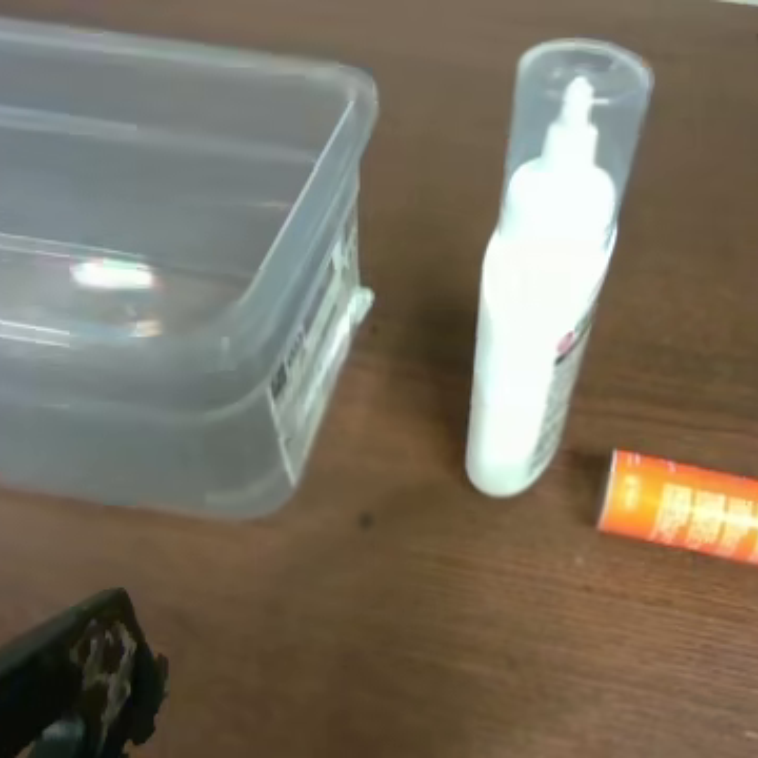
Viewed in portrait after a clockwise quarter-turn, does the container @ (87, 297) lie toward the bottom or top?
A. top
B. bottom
A.
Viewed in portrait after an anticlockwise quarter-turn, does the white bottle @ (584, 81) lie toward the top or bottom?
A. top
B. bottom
A.
